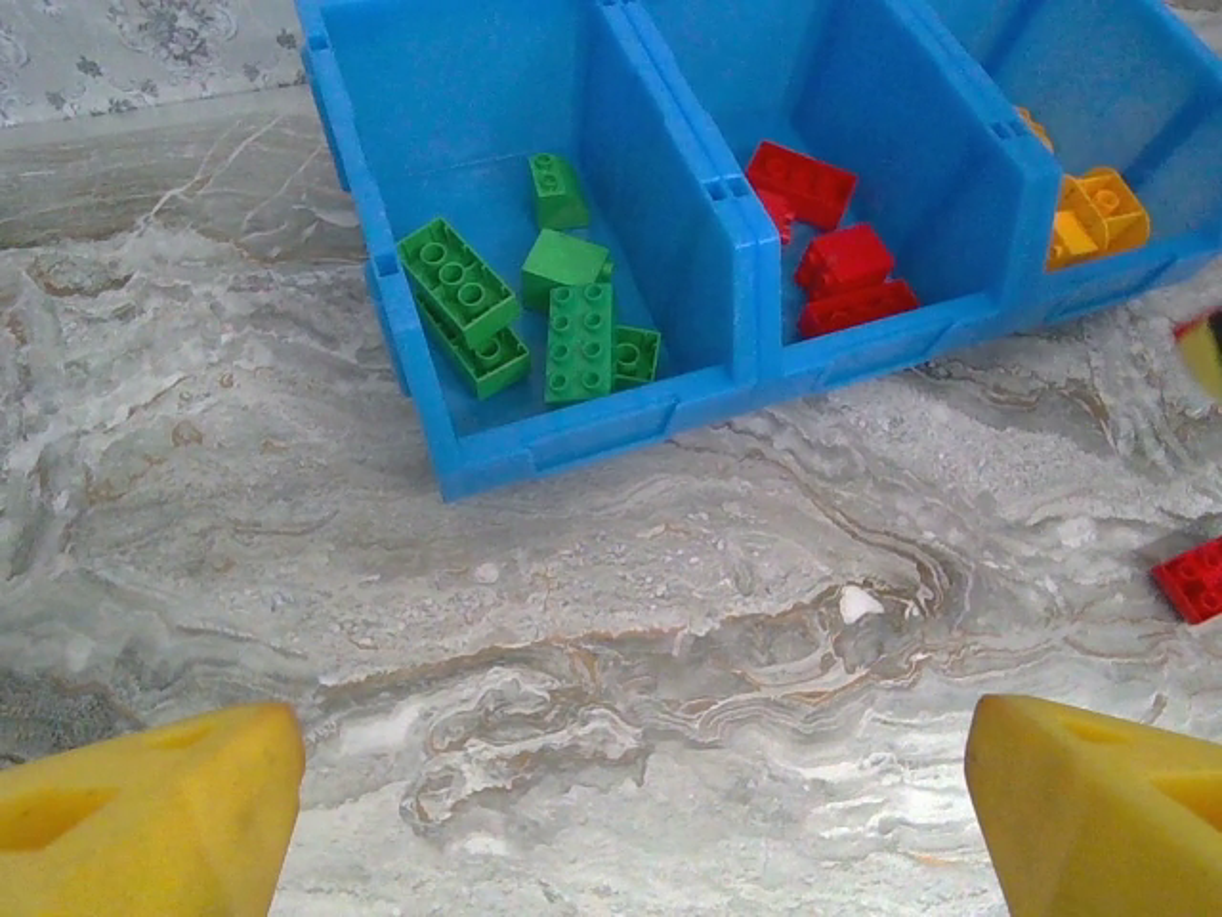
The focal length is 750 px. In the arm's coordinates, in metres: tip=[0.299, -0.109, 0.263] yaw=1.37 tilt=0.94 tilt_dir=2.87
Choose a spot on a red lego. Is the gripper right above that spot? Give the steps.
Red lego: at (816, 190)
Where the gripper would land: (573, 825)
Offset right in the picture ~ 0.137 m
Offset up in the picture ~ 0.346 m
Picture right, in the arm's axes = (cos(yaw), sin(yaw)) = (cos(1.37), sin(1.37)) = (0.199, 0.980)
Picture up, in the arm's axes = (-sin(yaw), cos(yaw)) = (-0.980, 0.199)
Move = offset right * picture right + offset up * picture up = 0.137 * (0.199, 0.980) + 0.346 * (-0.980, 0.199) = (-0.312, 0.203) m
New position = tip + move = (0.299, -0.109) + (-0.312, 0.203) = (-0.013, 0.094) m
Length of the move = sqrt((-0.312)**2 + 0.203**2) = 0.372 m
Lined up (within 0.02 m)? 0.372 >= 0.02, so no
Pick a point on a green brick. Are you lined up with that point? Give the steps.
Green brick: at (464, 295)
Where the gripper would land: (573, 825)
Offset right in the picture ~ -0.062 m
Offset up in the picture ~ 0.232 m
Picture right, in the arm's axes = (cos(yaw), sin(yaw)) = (cos(1.37), sin(1.37)) = (0.199, 0.980)
Picture up, in the arm's axes = (-sin(yaw), cos(yaw)) = (-0.980, 0.199)
Move = offset right * picture right + offset up * picture up = -0.062 * (0.199, 0.980) + 0.232 * (-0.980, 0.199) = (-0.240, -0.015) m
New position = tip + move = (0.299, -0.109) + (-0.240, -0.015) = (0.059, -0.124) m
Length of the move = sqrt((-0.240)**2 + (-0.015)**2) = 0.240 m
Lined up (within 0.02 m)? 0.240 >= 0.02, so no
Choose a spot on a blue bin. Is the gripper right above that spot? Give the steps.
Blue bin: at (659, 94)
Where the gripper would land: (573, 825)
Offset right in the picture ~ 0.027 m
Offset up in the picture ~ 0.298 m
Picture right, in the arm's axes = (cos(yaw), sin(yaw)) = (cos(1.37), sin(1.37)) = (0.199, 0.980)
Picture up, in the arm's axes = (-sin(yaw), cos(yaw)) = (-0.980, 0.199)
Move = offset right * picture right + offset up * picture up = 0.027 * (0.199, 0.980) + 0.298 * (-0.980, 0.199) = (-0.287, 0.086) m
New position = tip + move = (0.299, -0.109) + (-0.287, 0.086) = (0.012, -0.023) m
Length of the move = sqrt((-0.287)**2 + 0.086**2) = 0.300 m
Lined up (within 0.02 m)? 0.300 >= 0.02, so no
